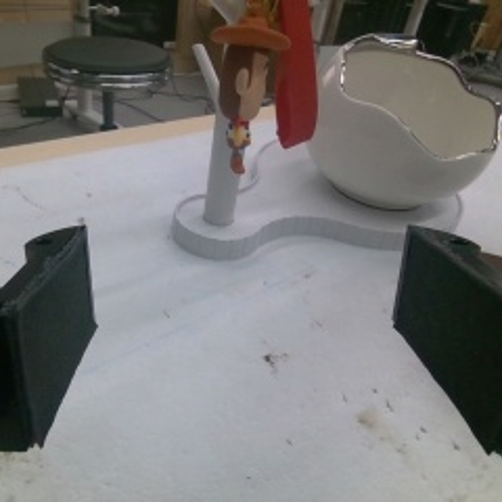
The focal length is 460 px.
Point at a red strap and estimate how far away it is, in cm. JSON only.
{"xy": [295, 72], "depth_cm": 23.4}
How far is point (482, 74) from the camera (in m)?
3.64
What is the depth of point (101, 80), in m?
1.02
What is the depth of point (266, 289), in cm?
26.7
